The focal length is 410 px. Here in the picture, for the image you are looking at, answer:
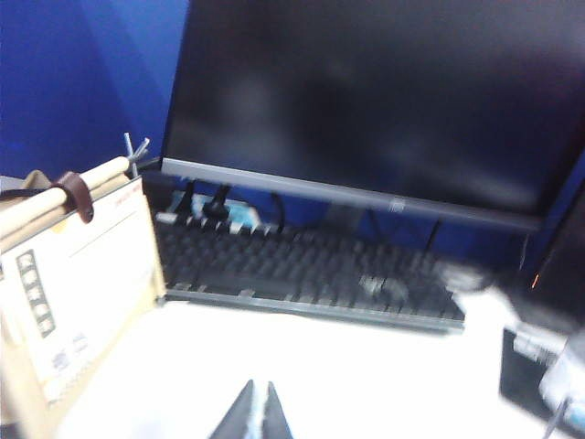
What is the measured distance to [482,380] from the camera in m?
0.502

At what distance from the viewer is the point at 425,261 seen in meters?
0.635

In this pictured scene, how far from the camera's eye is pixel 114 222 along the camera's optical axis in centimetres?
34.7

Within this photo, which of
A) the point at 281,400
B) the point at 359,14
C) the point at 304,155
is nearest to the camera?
the point at 281,400

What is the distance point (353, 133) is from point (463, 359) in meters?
0.318

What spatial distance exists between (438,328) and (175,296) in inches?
13.35

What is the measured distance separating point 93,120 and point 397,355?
20.05 inches

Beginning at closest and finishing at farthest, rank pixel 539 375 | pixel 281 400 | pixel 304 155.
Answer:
pixel 281 400 < pixel 304 155 < pixel 539 375

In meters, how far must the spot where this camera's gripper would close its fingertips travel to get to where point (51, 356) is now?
0.245

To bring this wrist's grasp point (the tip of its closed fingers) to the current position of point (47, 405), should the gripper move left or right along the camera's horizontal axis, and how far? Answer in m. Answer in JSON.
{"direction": "left", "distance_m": 0.155}

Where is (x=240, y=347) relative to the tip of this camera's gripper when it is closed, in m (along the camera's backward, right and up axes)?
(-0.331, -0.052, -0.092)

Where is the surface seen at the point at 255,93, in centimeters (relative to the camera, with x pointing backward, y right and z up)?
(-43.1, -4.6, 13.2)

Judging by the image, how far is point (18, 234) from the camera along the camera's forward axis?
0.253 metres

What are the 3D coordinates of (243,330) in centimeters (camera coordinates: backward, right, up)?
(-45.0, -6.1, -11.9)

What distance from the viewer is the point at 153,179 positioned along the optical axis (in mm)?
531

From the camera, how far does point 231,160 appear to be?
1.492ft

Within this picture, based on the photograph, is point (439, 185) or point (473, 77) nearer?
point (473, 77)

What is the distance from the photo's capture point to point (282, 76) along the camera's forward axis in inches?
17.05

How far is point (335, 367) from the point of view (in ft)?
1.451

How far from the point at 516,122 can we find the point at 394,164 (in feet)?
0.647

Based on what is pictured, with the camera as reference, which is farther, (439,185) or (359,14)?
(439,185)

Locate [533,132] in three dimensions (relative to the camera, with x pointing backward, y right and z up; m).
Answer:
(-0.604, 0.337, 0.128)

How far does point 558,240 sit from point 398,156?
0.348 meters

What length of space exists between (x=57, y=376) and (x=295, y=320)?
266mm

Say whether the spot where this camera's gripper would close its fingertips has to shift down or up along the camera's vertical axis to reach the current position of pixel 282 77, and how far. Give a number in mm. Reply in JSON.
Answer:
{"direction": "up", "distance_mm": 187}

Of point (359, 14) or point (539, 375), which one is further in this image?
point (539, 375)

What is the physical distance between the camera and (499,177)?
62.0 centimetres
